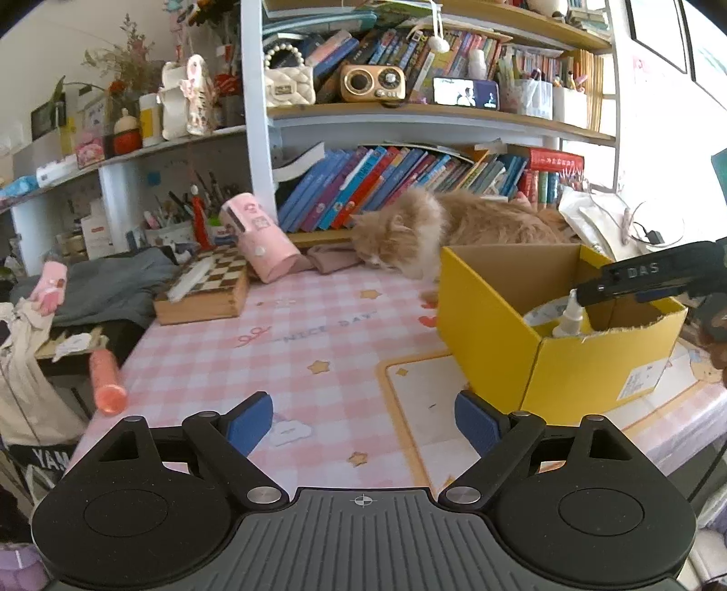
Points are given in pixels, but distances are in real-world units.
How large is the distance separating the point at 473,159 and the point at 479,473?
838mm

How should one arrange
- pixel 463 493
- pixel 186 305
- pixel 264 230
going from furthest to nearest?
1. pixel 264 230
2. pixel 186 305
3. pixel 463 493

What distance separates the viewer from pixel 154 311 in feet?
1.70

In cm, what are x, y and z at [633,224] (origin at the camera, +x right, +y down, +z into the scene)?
(62.3, -20.9, 59.1)

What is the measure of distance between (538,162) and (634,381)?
0.71 metres

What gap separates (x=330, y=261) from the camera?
0.65 m

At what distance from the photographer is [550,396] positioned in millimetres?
251

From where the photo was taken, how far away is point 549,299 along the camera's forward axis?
0.46 metres

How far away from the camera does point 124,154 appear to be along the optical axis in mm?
565

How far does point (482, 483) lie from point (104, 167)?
2.966 feet

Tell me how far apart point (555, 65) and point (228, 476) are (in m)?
1.06

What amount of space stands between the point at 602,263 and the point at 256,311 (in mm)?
523

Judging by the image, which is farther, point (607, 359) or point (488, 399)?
point (488, 399)

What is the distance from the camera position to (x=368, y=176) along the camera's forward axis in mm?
721

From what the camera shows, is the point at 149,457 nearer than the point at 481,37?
Yes

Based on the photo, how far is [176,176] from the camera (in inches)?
31.70

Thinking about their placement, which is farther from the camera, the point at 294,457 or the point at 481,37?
the point at 481,37

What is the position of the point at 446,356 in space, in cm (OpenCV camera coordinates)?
(9.8, 5.1, 40.3)

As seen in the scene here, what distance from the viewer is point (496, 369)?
292mm

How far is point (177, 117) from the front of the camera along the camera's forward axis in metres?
0.48

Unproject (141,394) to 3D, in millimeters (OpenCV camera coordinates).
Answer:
(-275, 98, 343)

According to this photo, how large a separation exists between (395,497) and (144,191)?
3.412ft

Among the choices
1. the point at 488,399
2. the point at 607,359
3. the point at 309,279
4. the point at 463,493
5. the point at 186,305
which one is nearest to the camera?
the point at 463,493
